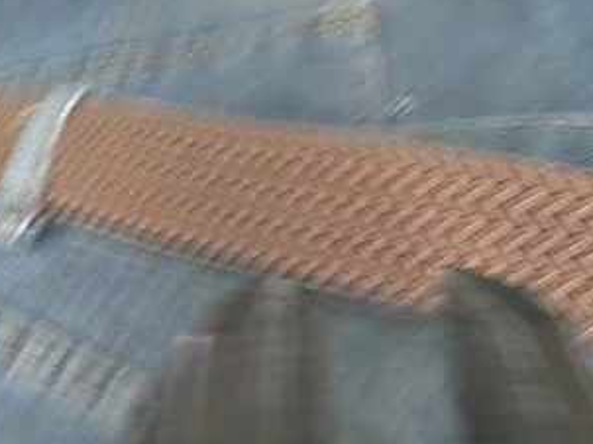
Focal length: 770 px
(1) The surface at (4, 441) and the surface at (472, 222): distance? (in centimeters) Roughly is fine. Leave out the unit.
Solution: 10
(2) The surface at (36, 252) and the surface at (169, 307): distance? (in centimeters) Roughly is fine. Leave out the unit.
Solution: 4
(3) The surface at (260, 221) and the surface at (287, 46): distance? (in centimeters) Roughly is fine. Leave out the unit.
Solution: 5
(4) Which is farther from the spot the photo was taken from, the surface at (36, 252) or the surface at (409, 297)?
Solution: surface at (36, 252)
(5) Depth to the surface at (472, 222), please. (in centimeters) Roughly is fine. Leave out the unit.
Solution: 13
